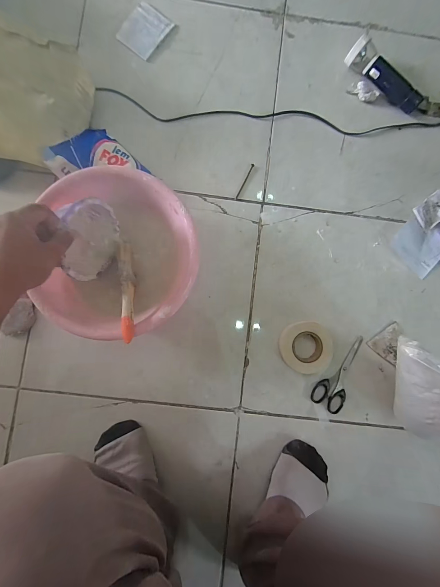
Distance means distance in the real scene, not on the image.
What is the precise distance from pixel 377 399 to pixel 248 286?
0.330 meters

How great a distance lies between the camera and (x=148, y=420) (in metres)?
0.483

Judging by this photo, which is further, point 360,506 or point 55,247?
point 360,506

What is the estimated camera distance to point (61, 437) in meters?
0.472

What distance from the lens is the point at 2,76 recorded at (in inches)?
16.15

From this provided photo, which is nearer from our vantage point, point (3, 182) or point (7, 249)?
point (7, 249)

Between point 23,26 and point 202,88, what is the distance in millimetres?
300

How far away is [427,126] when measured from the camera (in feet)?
1.781

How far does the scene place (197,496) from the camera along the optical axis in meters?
0.484

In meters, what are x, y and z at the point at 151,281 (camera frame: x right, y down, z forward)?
(-0.129, -0.023, 0.500)

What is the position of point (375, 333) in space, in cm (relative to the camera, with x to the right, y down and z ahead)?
(30.5, 7.8, 52.0)

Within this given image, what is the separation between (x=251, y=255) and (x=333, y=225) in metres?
0.177

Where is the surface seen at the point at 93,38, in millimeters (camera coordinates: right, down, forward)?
(-245, -494, 512)

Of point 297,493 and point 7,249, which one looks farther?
point 297,493

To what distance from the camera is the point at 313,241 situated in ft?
1.718

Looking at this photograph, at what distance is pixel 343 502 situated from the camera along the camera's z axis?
47.8cm

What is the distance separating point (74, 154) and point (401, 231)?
2.072 feet

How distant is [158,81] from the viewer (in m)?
0.521

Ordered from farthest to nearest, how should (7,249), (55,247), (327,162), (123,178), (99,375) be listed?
1. (327,162)
2. (99,375)
3. (123,178)
4. (55,247)
5. (7,249)

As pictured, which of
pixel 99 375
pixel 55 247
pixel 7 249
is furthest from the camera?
pixel 99 375

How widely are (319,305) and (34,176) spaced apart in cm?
62.0

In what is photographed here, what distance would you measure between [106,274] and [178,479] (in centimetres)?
39.4

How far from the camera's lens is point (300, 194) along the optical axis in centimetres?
53.1
